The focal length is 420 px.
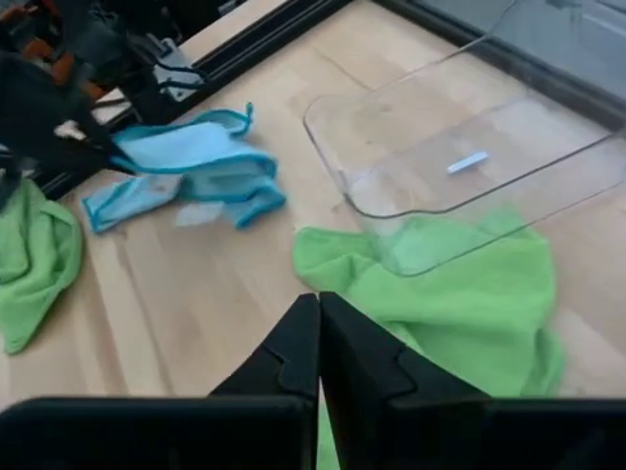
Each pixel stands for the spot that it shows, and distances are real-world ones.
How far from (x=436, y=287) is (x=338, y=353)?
30.2 cm

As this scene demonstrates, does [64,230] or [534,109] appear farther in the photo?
[64,230]

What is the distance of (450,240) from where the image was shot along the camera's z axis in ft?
1.322

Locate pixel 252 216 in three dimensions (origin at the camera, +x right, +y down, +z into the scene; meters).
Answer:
(-0.072, -0.022, 0.491)

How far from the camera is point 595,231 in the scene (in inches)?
14.96

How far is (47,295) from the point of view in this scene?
1.567 feet

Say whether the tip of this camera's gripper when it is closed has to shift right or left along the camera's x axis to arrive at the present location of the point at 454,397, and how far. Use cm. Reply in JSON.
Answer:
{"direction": "right", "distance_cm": 1.8}

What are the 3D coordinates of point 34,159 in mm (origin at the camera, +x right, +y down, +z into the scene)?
(-232, -63, 332)

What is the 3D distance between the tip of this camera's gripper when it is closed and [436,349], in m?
0.258

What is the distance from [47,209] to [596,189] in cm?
64.8

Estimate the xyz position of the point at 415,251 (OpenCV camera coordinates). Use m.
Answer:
(0.094, 0.015, 0.406)

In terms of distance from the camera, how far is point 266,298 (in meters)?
0.432

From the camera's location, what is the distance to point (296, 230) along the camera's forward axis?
1.532 feet

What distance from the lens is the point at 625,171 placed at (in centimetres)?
40.2

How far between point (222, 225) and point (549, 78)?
0.387m

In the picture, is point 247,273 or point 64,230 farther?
point 64,230

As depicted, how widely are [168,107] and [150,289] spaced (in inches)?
11.41

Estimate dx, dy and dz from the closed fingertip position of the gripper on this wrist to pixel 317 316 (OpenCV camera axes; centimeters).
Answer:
(0.0, -0.3, -2.0)

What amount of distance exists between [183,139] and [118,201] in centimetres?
13.0

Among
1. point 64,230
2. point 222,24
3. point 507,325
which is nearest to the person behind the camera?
point 507,325

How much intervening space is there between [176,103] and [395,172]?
355 millimetres

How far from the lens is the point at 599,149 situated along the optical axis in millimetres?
422

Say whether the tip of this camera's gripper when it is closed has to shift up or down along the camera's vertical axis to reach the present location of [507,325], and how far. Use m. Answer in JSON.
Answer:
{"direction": "down", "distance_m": 0.048}

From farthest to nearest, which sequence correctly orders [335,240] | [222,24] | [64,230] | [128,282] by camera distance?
1. [222,24]
2. [64,230]
3. [128,282]
4. [335,240]

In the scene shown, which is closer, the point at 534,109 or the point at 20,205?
the point at 534,109

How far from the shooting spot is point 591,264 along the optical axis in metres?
0.366

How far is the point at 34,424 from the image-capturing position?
0.109 feet
